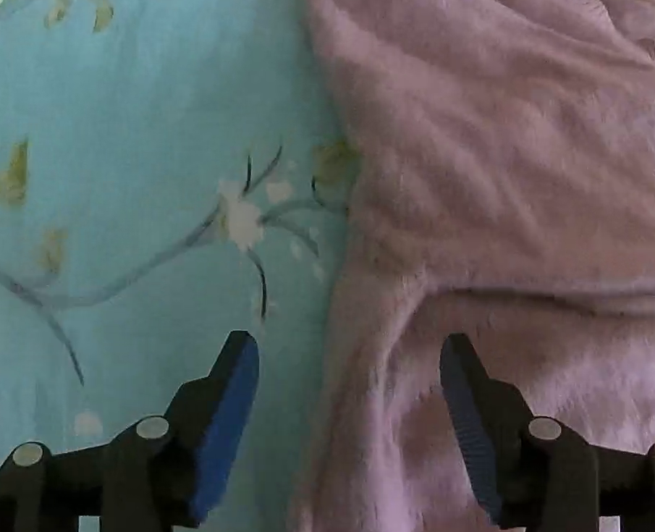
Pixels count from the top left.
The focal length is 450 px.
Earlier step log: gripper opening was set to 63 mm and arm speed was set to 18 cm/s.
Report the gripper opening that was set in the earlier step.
The gripper opening was set to 63 mm.

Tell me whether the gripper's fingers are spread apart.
Yes, there is a wide gap between the two fingers.

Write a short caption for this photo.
An open gripper hovers over soft pink cloth lying on a light blue floral sheet.

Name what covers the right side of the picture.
A soft pink fabric

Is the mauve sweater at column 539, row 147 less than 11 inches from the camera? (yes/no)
yes

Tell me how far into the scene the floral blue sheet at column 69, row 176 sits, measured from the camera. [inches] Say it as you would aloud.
eight inches

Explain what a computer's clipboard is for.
It temporarily holds copied or cut data so that it can be pasted elsewhere.

